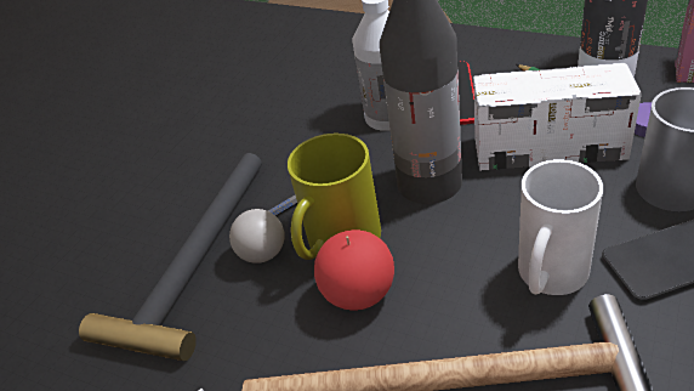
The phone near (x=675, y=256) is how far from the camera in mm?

603

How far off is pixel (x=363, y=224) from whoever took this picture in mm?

653

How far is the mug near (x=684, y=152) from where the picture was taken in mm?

605

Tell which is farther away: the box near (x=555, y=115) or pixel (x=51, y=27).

pixel (x=51, y=27)

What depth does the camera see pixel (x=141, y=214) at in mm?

783

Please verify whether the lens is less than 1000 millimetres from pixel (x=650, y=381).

yes

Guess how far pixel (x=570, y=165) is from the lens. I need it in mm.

575

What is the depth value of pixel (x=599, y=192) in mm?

540

